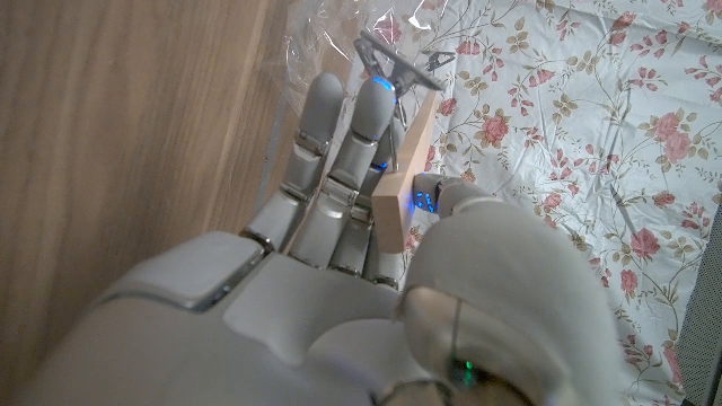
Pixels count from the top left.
Looking through the camera, point (138,86) is about 15.6 centimetres away.
Of point (565,100) and point (234,122), the more remote from the camera is point (565,100).
In camera coordinates, point (516,115) has a depth of 58.2 centimetres.
Seen from the camera, point (169,179) lies at a depth of 19.3 centimetres.
From where the picture was taken, point (509,49) is about 58.3 centimetres away.
